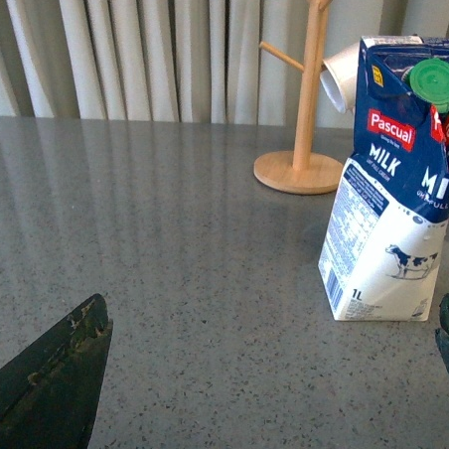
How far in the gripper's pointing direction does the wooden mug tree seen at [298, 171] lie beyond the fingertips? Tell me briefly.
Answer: Looks like 40 centimeters.
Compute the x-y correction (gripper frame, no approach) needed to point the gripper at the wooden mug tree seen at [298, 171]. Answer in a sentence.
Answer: It's 8 centimeters to the right and 14 centimeters down in the gripper's frame.
